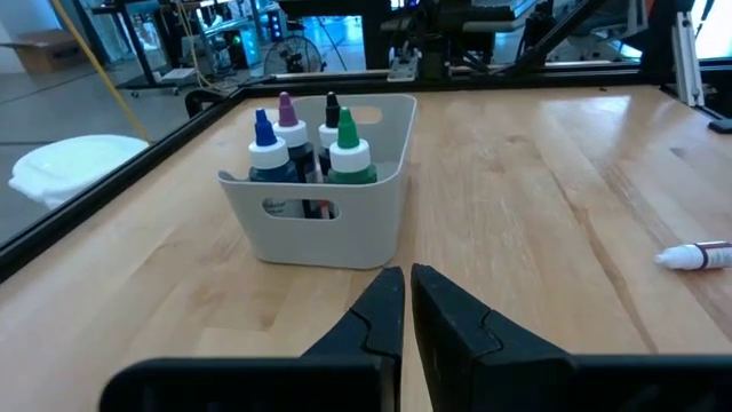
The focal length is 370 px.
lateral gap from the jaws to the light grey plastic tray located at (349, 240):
Left: 2.5cm
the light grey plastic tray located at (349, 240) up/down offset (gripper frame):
Down: 5.9cm
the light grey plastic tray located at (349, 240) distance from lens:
27.4cm
